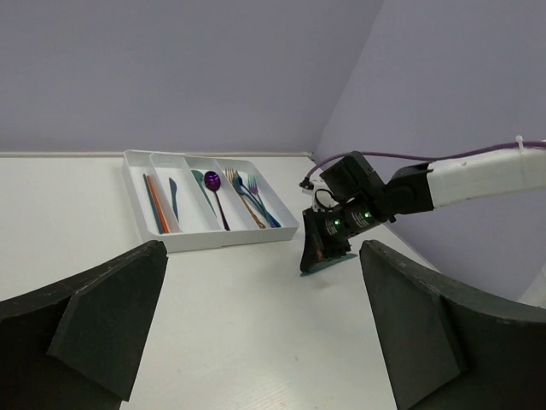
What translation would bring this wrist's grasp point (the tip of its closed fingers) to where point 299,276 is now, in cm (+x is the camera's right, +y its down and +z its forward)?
(5.1, 11.0, 48.8)

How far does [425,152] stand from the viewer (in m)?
0.878

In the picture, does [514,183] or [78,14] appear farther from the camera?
[78,14]

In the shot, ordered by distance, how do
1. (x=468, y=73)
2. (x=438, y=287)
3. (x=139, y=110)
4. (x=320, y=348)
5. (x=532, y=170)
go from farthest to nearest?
(x=468, y=73)
(x=139, y=110)
(x=320, y=348)
(x=532, y=170)
(x=438, y=287)

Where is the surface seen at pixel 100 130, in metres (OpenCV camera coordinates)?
(-0.373, -0.169, 0.704)

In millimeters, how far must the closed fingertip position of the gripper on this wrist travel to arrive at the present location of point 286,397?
374

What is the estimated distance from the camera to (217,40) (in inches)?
28.39

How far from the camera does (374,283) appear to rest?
13.3 cm

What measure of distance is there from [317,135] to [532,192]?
0.626 metres

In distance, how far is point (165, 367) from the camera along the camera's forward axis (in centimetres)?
41.5

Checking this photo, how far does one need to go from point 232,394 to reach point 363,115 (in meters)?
0.847

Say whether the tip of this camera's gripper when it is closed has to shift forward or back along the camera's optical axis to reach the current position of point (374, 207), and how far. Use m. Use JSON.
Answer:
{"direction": "forward", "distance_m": 0.359}

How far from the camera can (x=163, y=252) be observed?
5.96 inches

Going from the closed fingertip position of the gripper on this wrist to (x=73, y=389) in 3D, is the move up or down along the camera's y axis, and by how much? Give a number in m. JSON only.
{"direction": "down", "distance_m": 0.031}

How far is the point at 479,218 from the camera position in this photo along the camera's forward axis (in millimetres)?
800

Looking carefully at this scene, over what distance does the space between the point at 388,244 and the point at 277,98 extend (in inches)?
19.46

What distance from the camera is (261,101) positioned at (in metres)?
0.898

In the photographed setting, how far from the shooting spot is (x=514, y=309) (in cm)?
6.8

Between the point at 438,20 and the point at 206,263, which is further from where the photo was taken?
the point at 438,20

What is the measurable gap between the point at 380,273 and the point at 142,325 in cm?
9.2

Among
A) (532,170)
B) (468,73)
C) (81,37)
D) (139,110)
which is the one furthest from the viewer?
(468,73)

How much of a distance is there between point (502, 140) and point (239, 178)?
1.994 ft

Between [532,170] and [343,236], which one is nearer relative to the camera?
[532,170]

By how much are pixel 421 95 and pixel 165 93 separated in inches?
25.18

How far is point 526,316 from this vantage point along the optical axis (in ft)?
0.197

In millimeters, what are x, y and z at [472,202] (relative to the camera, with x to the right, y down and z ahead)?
(479, -17, 806)

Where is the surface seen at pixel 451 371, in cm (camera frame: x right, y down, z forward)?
(3.8, 3.5, 7.2)
